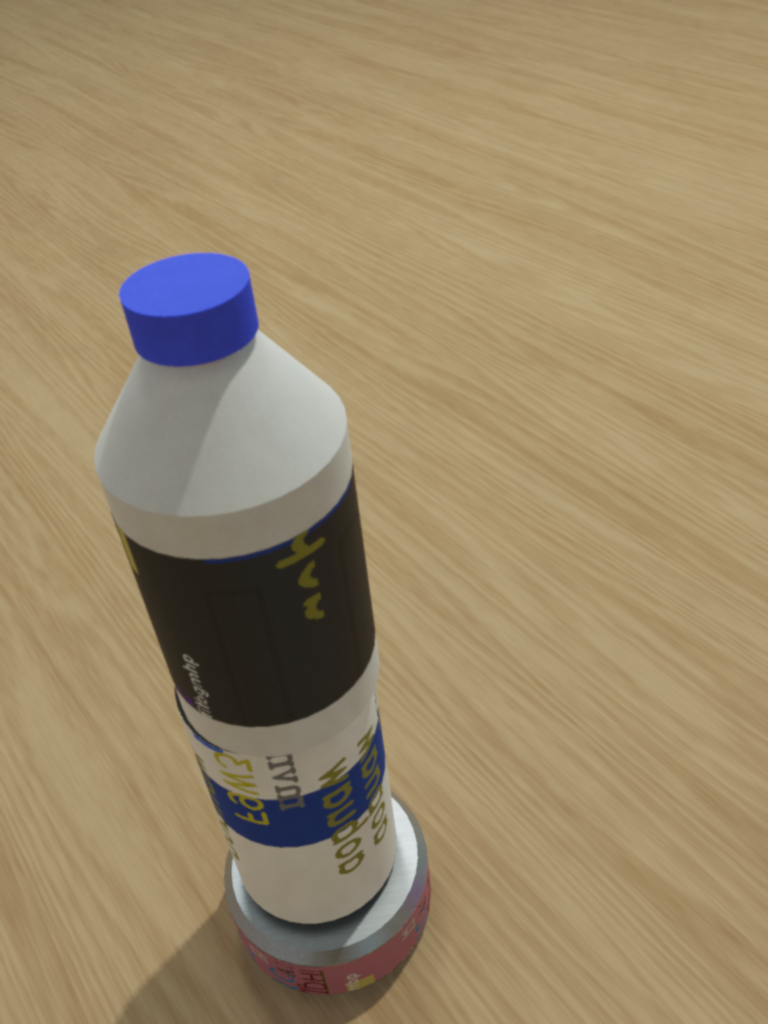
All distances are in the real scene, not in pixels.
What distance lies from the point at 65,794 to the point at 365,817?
19.9cm

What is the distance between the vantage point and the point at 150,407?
8.72 inches

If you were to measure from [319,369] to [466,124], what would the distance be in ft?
1.719

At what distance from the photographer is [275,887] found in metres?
0.350

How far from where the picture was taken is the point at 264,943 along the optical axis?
368 mm

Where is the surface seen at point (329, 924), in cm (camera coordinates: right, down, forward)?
(-2.1, 16.1, 36.9)

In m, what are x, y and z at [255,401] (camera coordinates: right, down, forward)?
(-0.030, -0.026, 0.222)

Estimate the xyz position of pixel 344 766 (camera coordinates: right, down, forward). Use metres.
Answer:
(-0.013, 0.083, 0.310)

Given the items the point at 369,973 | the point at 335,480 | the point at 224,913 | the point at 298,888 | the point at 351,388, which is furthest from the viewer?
the point at 351,388

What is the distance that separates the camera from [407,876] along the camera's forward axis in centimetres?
38.1

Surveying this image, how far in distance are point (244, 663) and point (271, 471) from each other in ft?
0.201

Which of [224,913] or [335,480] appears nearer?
[335,480]

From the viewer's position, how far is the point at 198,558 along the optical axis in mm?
230

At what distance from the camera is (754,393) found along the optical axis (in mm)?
664

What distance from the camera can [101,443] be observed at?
239 mm

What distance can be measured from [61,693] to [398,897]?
23.4 cm

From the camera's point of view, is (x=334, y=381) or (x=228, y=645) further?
(x=334, y=381)

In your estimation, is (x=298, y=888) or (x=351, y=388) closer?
(x=298, y=888)

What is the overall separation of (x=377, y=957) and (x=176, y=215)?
804 mm

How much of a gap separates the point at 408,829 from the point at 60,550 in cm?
31.6

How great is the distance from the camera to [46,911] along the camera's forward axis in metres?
0.420

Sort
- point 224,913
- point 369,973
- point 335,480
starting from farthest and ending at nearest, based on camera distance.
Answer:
point 224,913 > point 369,973 > point 335,480

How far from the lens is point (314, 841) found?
12.87 inches
